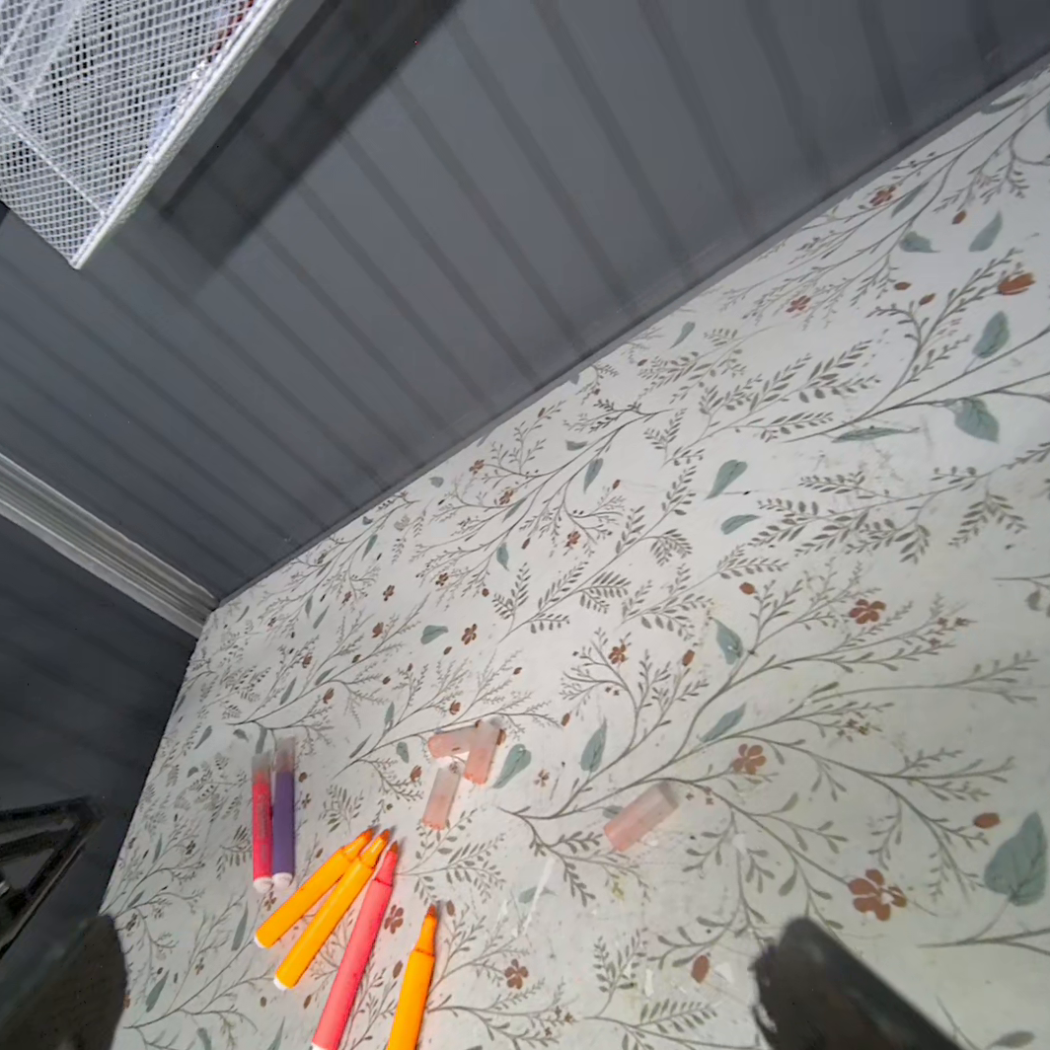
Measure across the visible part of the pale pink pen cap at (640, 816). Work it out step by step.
True span ≈ 4.2 cm
Edge pixels: (609, 842), (673, 789)
Span in pixels = sqrt((673 - 609)^2 + (842 - 789)^2) = 83 px
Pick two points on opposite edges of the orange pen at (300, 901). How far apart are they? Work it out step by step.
True span ≈ 12.0 cm
Edge pixels: (257, 945), (372, 830)
Span in pixels = sqrt((372 - 257)^2 + (945 - 830)^2) = 163 px
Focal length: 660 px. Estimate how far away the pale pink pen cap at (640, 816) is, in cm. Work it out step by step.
Depth = focal length * true span / span in pixels = 660 * 4.2 / 83 = 33.4 cm
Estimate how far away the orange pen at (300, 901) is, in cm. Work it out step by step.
Depth = focal length * true span / span in pixels = 660 * 12.0 / 163 = 48.6 cm
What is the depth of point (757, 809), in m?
0.32
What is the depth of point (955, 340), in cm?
37.4
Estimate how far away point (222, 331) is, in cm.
68.1
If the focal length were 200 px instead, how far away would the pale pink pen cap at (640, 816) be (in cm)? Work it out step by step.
Depth = focal length * true span / span in pixels = 200 * 4.2 / 83 = 10.1 cm
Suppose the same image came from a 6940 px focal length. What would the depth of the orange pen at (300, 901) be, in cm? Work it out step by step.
Depth = focal length * true span / span in pixels = 6940 * 12.0 / 163 = 510.9 cm
